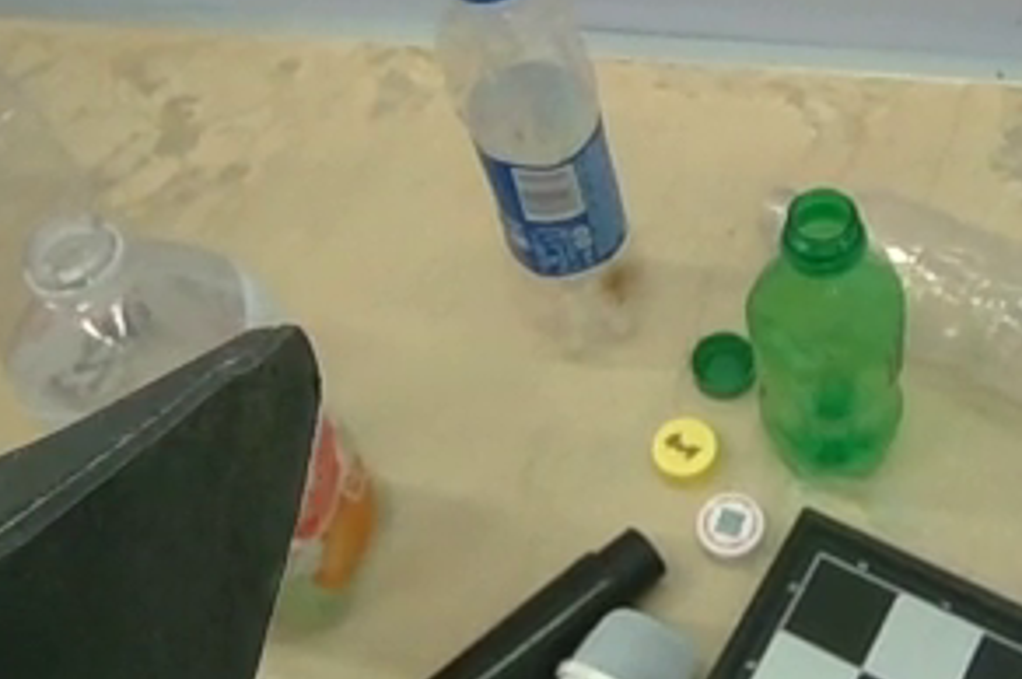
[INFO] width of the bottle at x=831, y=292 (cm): 5.9
